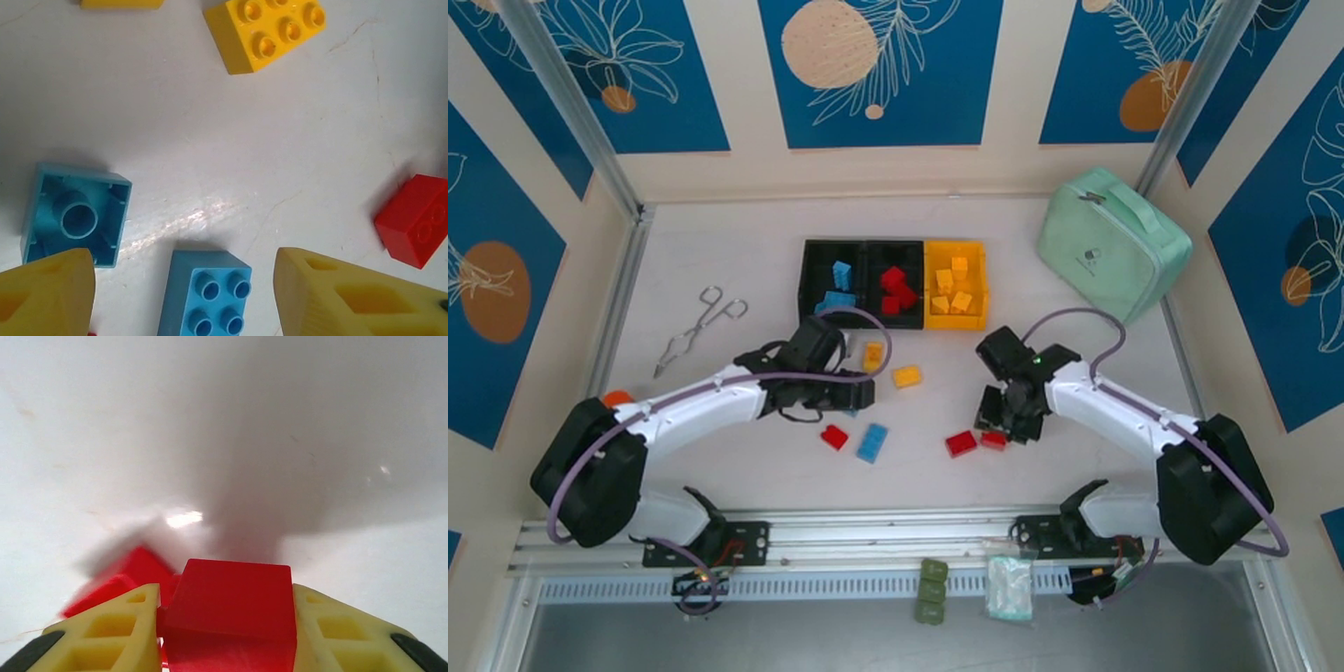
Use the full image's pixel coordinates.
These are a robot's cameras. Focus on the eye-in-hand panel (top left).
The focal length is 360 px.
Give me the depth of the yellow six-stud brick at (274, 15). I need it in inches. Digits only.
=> 6
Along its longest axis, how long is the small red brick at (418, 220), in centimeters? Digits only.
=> 6
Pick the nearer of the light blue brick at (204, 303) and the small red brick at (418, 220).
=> light blue brick
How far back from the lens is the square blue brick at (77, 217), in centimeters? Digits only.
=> 13
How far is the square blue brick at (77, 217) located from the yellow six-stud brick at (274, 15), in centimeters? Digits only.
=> 11
